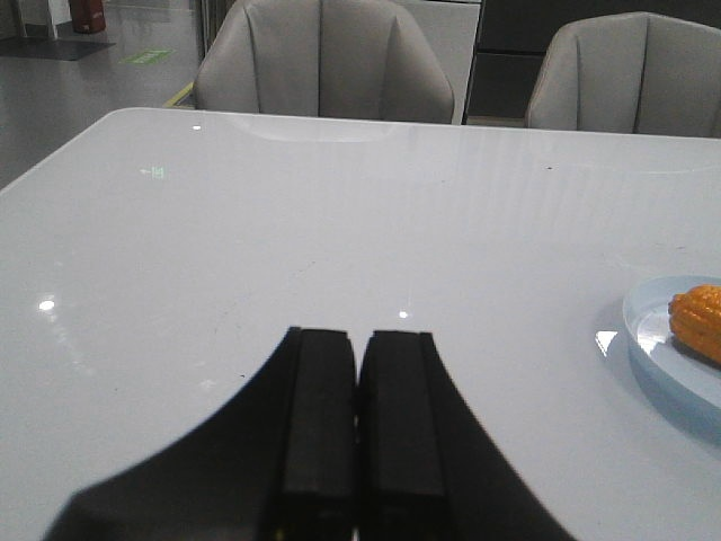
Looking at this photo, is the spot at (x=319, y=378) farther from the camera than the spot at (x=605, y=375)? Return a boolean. false
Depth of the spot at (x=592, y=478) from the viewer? I'd say 11.7 in.
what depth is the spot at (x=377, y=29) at About 42.3 in from the camera.
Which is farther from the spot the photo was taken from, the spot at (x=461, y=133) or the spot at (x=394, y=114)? The spot at (x=394, y=114).
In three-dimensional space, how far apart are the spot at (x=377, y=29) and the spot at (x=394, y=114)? Approximately 6.5 in.
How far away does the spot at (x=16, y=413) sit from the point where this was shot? Depth: 12.4 in.
